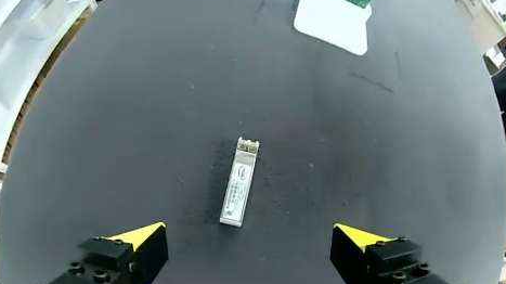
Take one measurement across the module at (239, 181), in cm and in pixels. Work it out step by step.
Actual size: about 5.6 cm
Opposite edges: (230, 224), (249, 139)
Size in the image = sqrt((249 - 230)^2 + (224 - 139)^2) = 87 px
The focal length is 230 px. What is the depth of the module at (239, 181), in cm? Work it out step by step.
Depth = focal length * actual size / size in the image = 230 * 5.6 / 87 = 14.8 cm
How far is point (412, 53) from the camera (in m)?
0.221
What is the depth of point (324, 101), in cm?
17.8
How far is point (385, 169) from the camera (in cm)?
16.6
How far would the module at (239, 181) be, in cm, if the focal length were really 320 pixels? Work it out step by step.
Depth = focal length * actual size / size in the image = 320 * 5.6 / 87 = 20.6 cm
